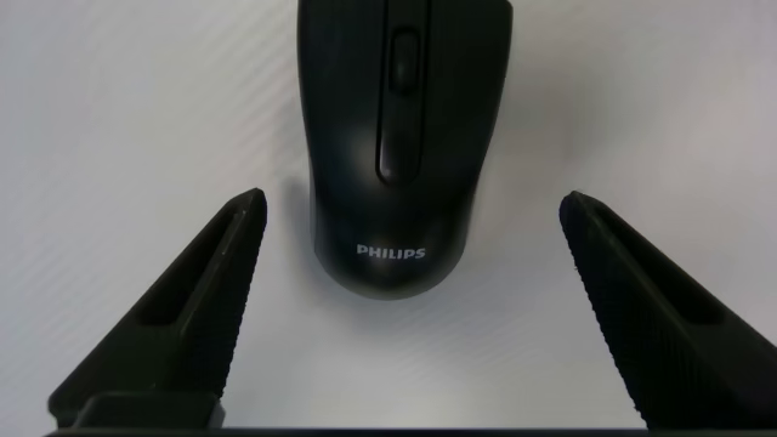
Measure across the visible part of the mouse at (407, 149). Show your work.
Actual size ≈ 5.2 cm
Edge pixels: (307, 149), (486, 149)
Size in the image = 486 - 307 = 179 px
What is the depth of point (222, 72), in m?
0.130
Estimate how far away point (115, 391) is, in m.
0.063
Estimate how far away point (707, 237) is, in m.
0.153
